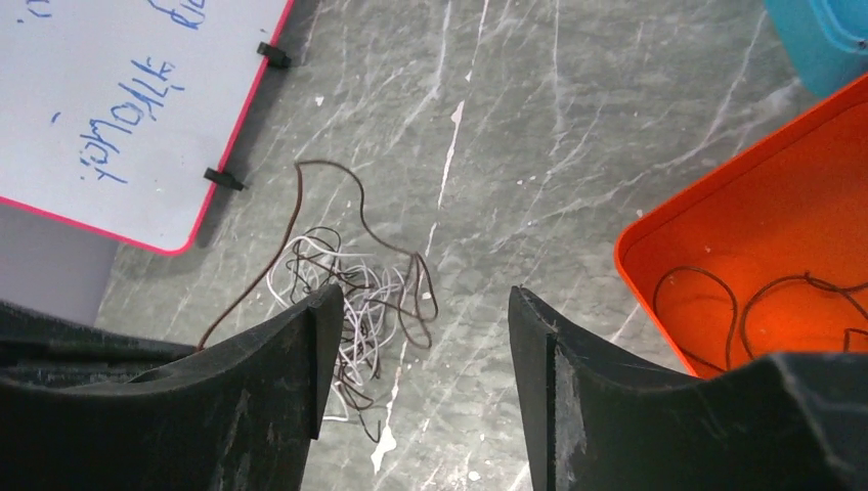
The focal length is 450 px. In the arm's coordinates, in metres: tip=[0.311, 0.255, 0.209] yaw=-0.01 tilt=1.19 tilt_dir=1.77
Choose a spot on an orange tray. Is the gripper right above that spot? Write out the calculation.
Orange tray: pixel (737, 235)
Spot straight below the gripper: (563, 333)
Gap right in the picture ≈ 0.114 m
Gap up in the picture ≈ 0.057 m
Picture right, in the arm's axes = (cos(yaw), sin(yaw)) = (cos(-0.01), sin(-0.01)) = (1.000, -0.010)
Picture up, in the arm's axes = (-sin(yaw), cos(yaw)) = (0.010, 1.000)
Move = gap right * picture right + gap up * picture up = 0.114 * (1.000, -0.010) + 0.057 * (0.010, 1.000) = (0.115, 0.056) m
Goal = tip + move = (0.311, 0.255) + (0.115, 0.056) = (0.426, 0.311) m
Distance to move = sqrt(0.115^2 + 0.056^2) = 0.128 m
Lined up (within 0.02 m)? 0.128 >= 0.02, so no
